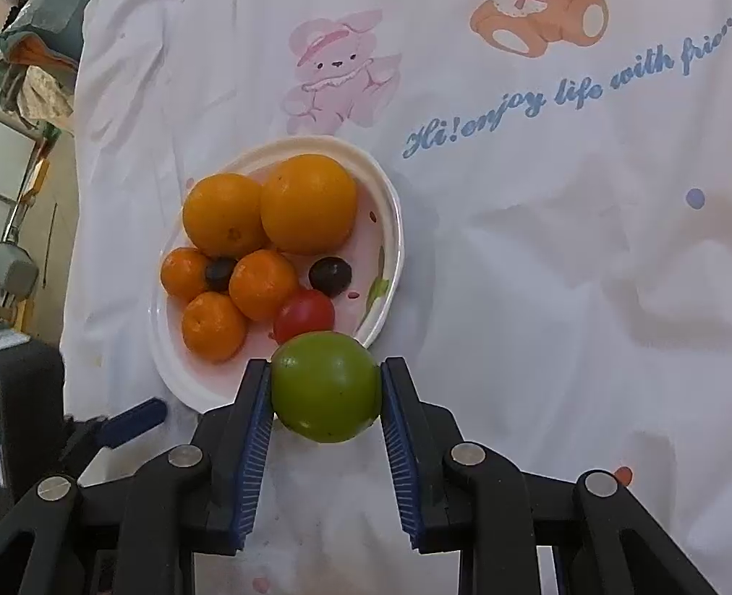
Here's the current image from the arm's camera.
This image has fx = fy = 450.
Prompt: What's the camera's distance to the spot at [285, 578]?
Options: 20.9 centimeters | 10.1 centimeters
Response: 20.9 centimeters

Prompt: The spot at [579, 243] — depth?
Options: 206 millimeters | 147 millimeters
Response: 206 millimeters

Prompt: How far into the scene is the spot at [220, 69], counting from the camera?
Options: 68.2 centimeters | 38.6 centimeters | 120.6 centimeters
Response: 38.6 centimeters

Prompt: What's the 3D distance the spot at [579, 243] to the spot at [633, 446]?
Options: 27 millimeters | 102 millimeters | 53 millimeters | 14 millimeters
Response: 102 millimeters

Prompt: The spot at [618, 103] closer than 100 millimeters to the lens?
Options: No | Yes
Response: No

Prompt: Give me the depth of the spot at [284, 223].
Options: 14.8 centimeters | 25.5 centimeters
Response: 25.5 centimeters

